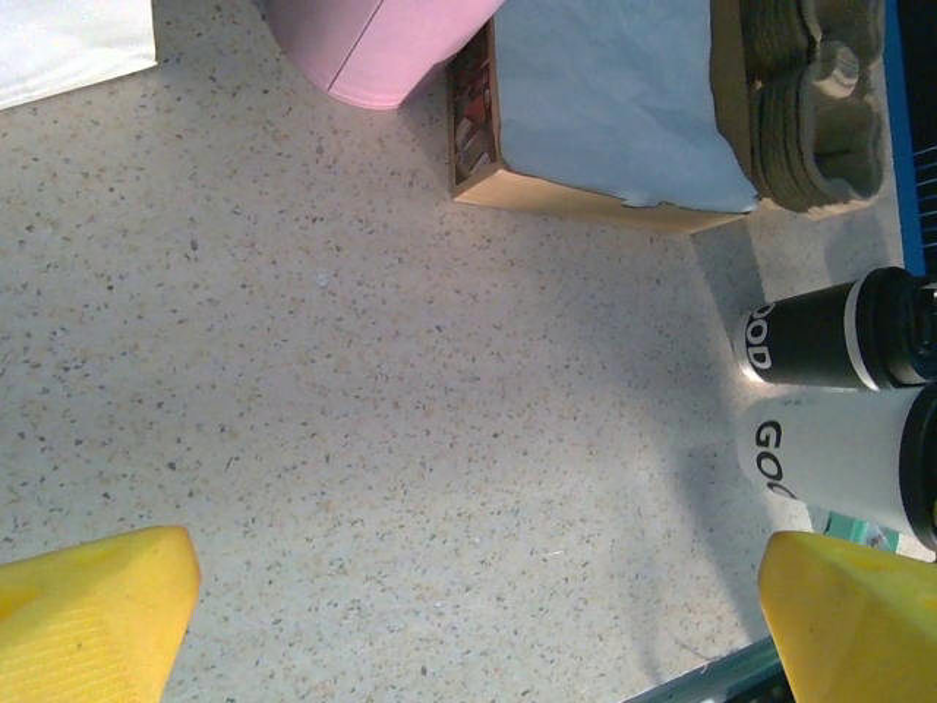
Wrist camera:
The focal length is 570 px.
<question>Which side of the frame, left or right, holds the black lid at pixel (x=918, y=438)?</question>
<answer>right</answer>
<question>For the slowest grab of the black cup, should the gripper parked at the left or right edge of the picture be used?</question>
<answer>left</answer>
